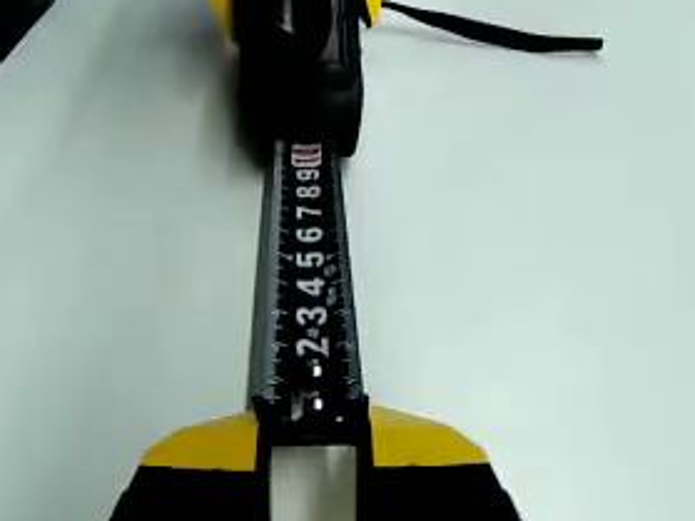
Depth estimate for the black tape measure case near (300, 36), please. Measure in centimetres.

16.7 centimetres.

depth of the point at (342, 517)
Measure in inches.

5.0 inches.

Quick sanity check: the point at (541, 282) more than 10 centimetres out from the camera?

Yep.

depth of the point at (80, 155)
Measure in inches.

8.4 inches.

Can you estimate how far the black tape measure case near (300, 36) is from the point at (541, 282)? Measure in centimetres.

11.7 centimetres.

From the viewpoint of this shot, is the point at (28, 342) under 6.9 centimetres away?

Nope.

